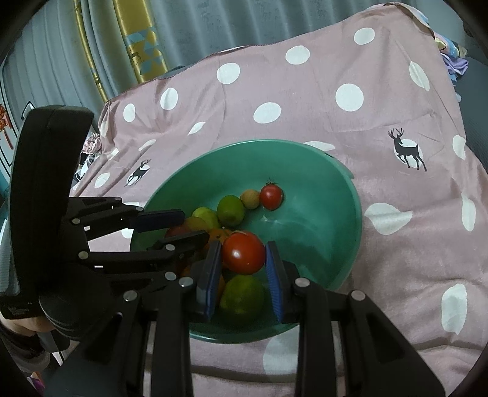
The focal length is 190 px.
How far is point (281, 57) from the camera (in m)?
0.387
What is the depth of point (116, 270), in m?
0.085
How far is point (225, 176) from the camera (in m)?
0.240
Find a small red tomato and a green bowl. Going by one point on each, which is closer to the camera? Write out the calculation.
Small red tomato: pixel (271, 193), depth ~ 22.5 cm
Green bowl: pixel (316, 228), depth ~ 19.3 cm
Comparison: 19.3 < 22.5
Answer: green bowl
